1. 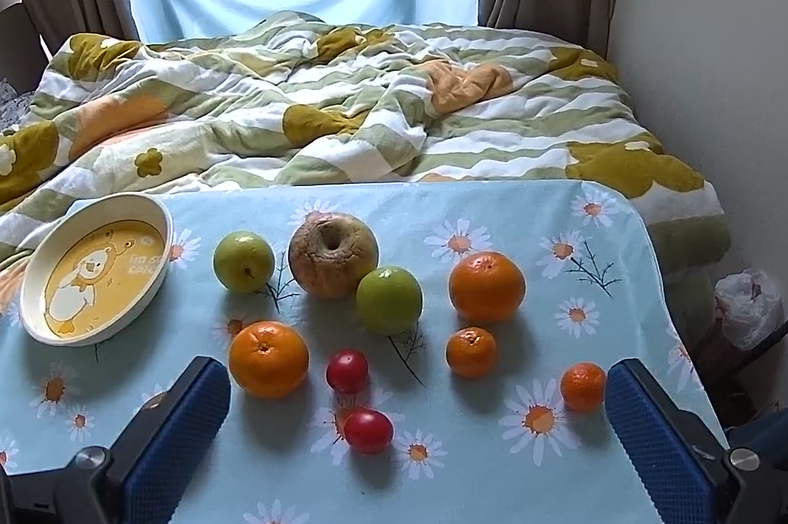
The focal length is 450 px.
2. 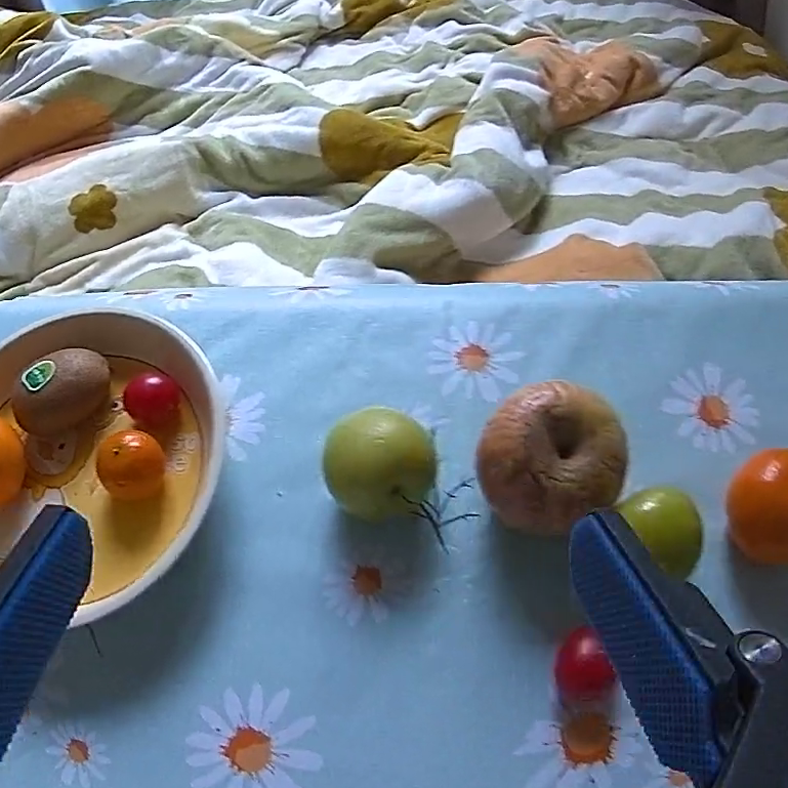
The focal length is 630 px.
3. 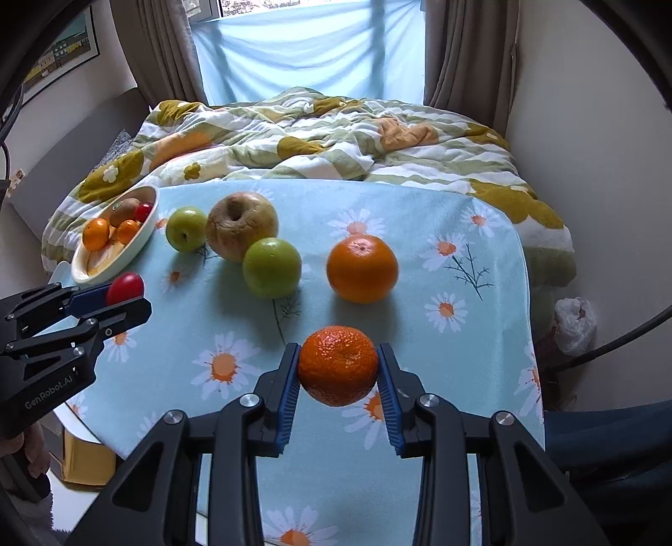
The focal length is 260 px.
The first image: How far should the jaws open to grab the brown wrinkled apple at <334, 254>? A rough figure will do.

About 7 cm across.

